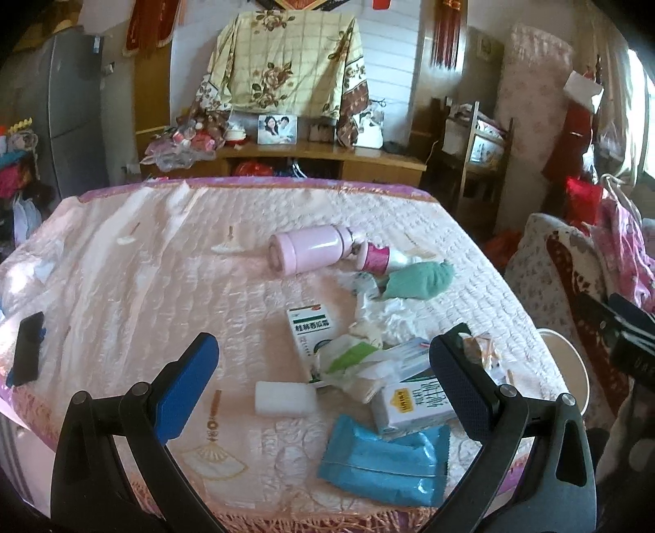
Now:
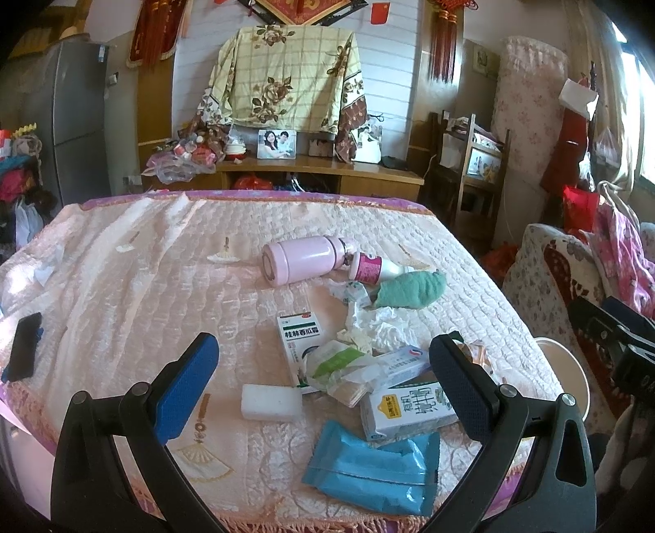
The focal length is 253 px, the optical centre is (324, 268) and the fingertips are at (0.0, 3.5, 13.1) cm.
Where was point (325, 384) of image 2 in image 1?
[339, 380]
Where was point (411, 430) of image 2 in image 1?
[422, 423]
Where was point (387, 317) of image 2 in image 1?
[396, 309]
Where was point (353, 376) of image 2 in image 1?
[367, 372]
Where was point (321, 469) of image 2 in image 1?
[335, 464]
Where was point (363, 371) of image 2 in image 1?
[377, 367]
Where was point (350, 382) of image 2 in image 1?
[364, 379]
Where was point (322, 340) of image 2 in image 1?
[333, 333]
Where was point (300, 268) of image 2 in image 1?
[307, 259]
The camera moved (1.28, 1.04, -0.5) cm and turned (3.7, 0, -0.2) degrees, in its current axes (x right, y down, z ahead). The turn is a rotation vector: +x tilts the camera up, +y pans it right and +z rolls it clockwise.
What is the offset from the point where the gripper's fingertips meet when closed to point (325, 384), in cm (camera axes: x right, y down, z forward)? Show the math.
In image 1: (339, 380)
Lens distortion: small
With the camera's turn undone = (339, 380) rotated by (-3.7, 0, 0.2) degrees = (339, 400)
Shift in y = 400 − 384 = 16 px
Pixels from centre = 400 − 268 = 132 px
Depth = (focal length × move down − pixels from centre × move ahead) / shift = (253 × 1.04 − 132 × (-0.5)) / 16 = (263.12 − (-66)) / 16 = 329.12 / 16 = 20.6 cm
Right of the camera ≈ 0.1 cm
Down from the camera ≈ 10.3 cm
From the fingertips = (right, down, depth) − fingertips = (0.1, 10.3, 20.6) − (0.0, 3.5, 13.1) = (0.1, 6.8, 7.5) cm
Between the fingers? no
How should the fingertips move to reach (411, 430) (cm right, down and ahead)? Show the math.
In image 1: (422, 423)
Lens distortion: significant, but it mostly cancels in the depth
With the camera's turn undone = (422, 423) rotated by (-3.7, 0, 0.2) degrees = (426, 447)
Shift in y = 447 − 430 = 17 px
Pixels from centre = 447 − 268 = 179 px
Depth = (focal length × move down − pixels from centre × move ahead) / shift = (253 × 1.04 − 179 × (-0.5)) / 17 = (263.12 − (-89.5)) / 17 = 352.62 / 17 = 20.7 cm
Right of the camera ≈ 8.9 cm
Down from the camera ≈ 16.5 cm
From the fingertips = (right, down, depth) − fingertips = (8.9, 16.5, 20.7) − (0.0, 3.5, 13.1) = (8.9, 13.0, 7.6) cm
Between the fingers? no
